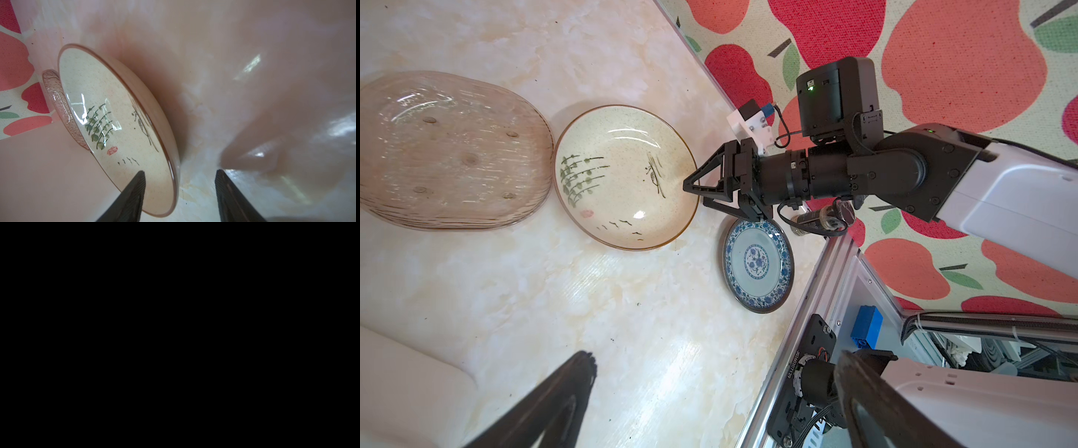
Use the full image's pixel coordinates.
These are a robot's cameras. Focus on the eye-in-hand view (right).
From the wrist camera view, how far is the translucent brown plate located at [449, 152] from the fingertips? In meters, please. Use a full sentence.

The gap from the gripper tips to the translucent brown plate located at [449, 152] is around 0.326 m.

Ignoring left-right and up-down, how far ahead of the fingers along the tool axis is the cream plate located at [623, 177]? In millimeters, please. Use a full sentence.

The forward offset of the cream plate located at [623, 177] from the gripper's fingertips along the approach axis is 266 mm.

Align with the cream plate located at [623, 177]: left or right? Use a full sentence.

Measured against the claw, the cream plate located at [623, 177] lies left.

